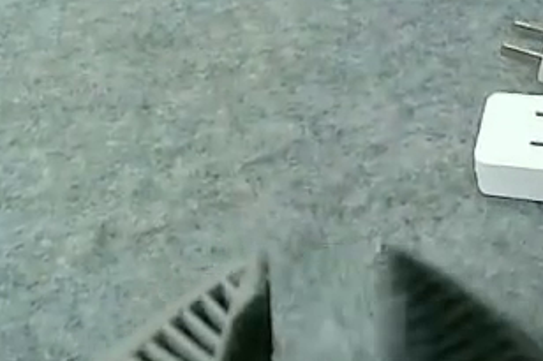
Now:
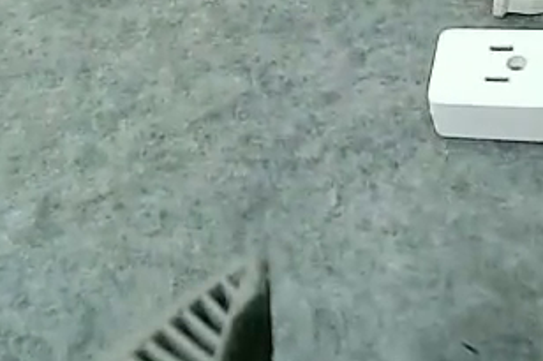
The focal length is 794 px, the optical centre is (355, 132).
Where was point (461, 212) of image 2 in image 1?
[499, 268]
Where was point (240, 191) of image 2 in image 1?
[289, 233]
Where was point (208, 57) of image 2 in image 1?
[263, 103]
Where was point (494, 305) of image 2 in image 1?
hidden
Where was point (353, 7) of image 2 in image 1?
[404, 64]
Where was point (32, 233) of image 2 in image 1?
[89, 259]
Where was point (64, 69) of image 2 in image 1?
[125, 104]
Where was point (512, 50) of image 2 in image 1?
out of view
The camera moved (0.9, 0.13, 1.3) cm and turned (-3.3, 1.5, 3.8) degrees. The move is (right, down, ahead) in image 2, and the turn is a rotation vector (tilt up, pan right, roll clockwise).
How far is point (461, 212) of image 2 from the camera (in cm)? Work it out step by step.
In image 1: (499, 268)
Lens distortion: small
With the camera's turn undone = (499, 268) rotated by (3.3, -1.5, -3.8) degrees = (484, 212)
Disparity in x = 484 - 461 = 23 px
Pixels from centre = 484 - 355 = 129 px
Depth = (focal length * move right - pixels from centre * move ahead) / disparity = (794 * 0.9 - 129 * 1.3) / 23 = (714.6 - 167.7) / 23 = 546.9 / 23 = 23.8 cm
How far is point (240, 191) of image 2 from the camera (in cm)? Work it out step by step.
In image 1: (289, 233)
Lens distortion: small
With the camera's turn undone = (289, 233) rotated by (3.3, -1.5, -3.8) degrees = (274, 192)
Disparity in x = 274 - 240 = 34 px
Pixels from centre = 274 - 355 = -81 px
Depth = (focal length * move right - pixels from centre * move ahead) / disparity = (794 * 0.9 - (-81) * 1.3) / 34 = (714.6 - (-105.3)) / 34 = 819.9 / 34 = 24.1 cm
